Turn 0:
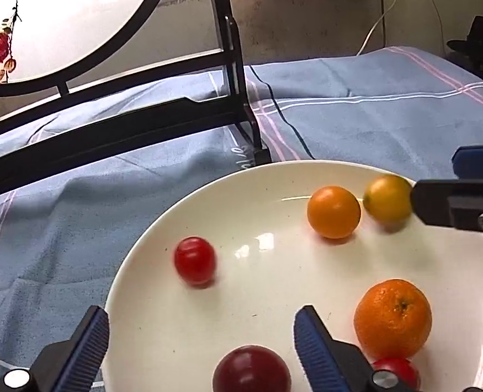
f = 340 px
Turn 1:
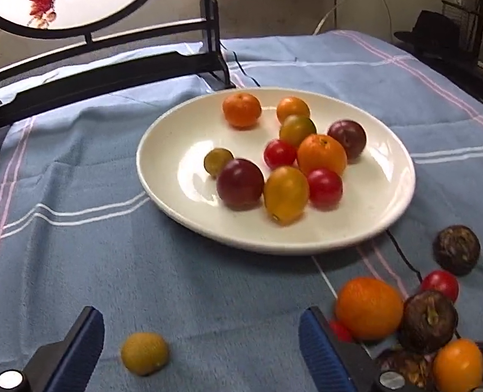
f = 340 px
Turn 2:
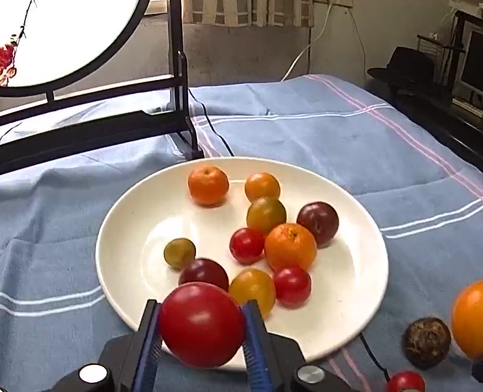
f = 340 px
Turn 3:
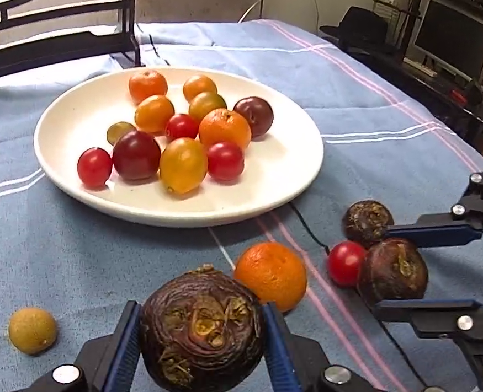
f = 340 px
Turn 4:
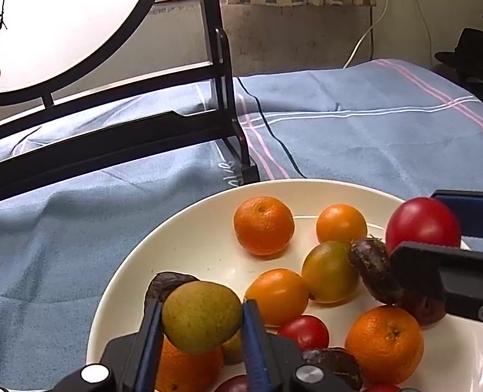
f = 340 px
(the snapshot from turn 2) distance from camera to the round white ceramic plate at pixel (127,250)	28.8 centimetres.
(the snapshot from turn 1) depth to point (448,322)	17.4 centimetres.
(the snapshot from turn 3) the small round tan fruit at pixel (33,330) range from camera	14.0 centimetres.
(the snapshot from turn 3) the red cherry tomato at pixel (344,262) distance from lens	21.4 centimetres.
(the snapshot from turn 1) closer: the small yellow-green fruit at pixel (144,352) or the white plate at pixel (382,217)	The small yellow-green fruit.
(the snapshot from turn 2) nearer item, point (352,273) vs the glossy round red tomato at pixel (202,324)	The glossy round red tomato at pixel (202,324).
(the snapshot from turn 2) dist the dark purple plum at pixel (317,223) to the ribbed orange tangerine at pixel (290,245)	4.7 centimetres.
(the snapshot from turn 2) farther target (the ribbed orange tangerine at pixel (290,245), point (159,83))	Point (159,83).
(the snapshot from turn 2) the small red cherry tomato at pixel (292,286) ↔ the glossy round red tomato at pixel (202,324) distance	16.1 centimetres.
